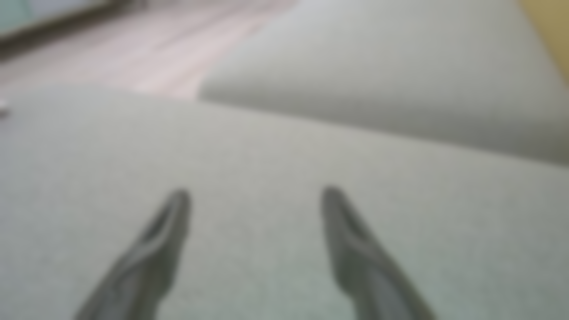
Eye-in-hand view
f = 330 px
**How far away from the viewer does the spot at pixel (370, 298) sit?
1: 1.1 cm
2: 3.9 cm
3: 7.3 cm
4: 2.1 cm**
3

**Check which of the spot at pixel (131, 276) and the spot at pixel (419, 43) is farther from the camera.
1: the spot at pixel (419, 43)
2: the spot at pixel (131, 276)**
1

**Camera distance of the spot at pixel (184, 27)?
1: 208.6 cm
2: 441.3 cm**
1

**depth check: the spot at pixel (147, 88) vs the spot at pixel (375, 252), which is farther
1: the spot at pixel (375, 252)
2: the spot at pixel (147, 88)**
2

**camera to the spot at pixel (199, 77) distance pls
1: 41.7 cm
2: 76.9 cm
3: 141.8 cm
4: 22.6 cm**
3

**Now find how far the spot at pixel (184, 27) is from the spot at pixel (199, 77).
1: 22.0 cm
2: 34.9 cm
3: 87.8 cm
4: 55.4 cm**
3

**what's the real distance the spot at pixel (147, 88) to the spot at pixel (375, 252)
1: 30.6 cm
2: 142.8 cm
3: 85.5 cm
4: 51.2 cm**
2

